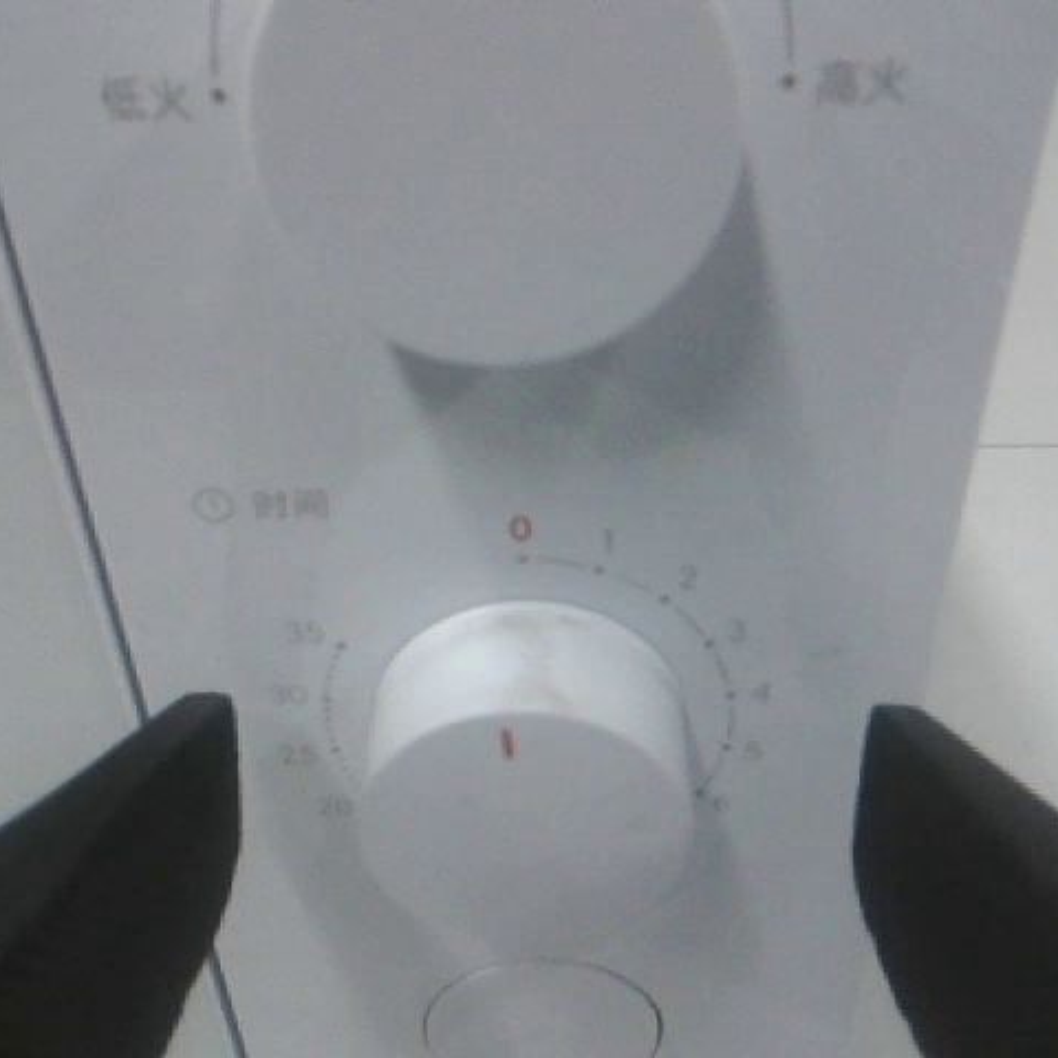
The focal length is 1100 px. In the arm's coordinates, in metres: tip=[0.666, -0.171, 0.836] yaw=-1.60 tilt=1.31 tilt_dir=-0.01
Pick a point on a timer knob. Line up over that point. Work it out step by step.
Timer knob: at (536, 783)
Where the gripper would land: (558, 776)
Error right in the picture ~ -0.002 m
Error up in the picture ~ -0.004 m
Picture right, in the arm's axes = (cos(yaw), sin(yaw)) = (cos(-1.60), sin(-1.60)) = (-0.029, -1.000)
Picture up, in the arm's axes = (-sin(yaw), cos(yaw)) = (1.000, -0.029)
Move = error right * picture right + error up * picture up = -0.002 * (-0.029, -1.000) + (-0.004) * (1.000, -0.029) = (-0.004, 0.002) m
New position = tip + move = (0.666, -0.171) + (-0.004, 0.002) = (0.662, -0.169) m
Length of the move = sqrt((-0.004)**2 + 0.002**2) = 0.004 m
Lined up to begin with (within 0.02 m)? 0.004 < 0.02, so yes
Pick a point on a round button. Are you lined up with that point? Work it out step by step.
Round button: at (541, 1017)
Where the gripper would land: (558, 776)
Error right in the picture ~ -0.005 m
Error up in the picture ~ 0.007 m (as if seen from straight overhead; perspective puts the point's pixel below the landing spot)
Picture right, in the arm's axes = (cos(yaw), sin(yaw)) = (cos(-1.60), sin(-1.60)) = (-0.029, -1.000)
Picture up, in the arm's axes = (-sin(yaw), cos(yaw)) = (1.000, -0.029)
Move = error right * picture right + error up * picture up = -0.005 * (-0.029, -1.000) + 0.007 * (1.000, -0.029) = (0.007, 0.005) m
New position = tip + move = (0.666, -0.171) + (0.007, 0.005) = (0.673, -0.166) m
Length of the move = sqrt(0.007**2 + 0.005**2) = 0.009 m
Lined up (within 0.02 m)? 0.009 < 0.02, so yes
